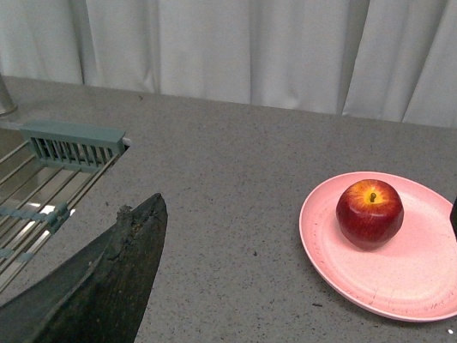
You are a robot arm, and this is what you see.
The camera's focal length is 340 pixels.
Of two statements, 'the apple is left of the centre' and 'the apple is right of the centre', which is false, the first or the second? -> The first
Suppose the left side of the image were blacked out. Would the apple be hidden? -> No
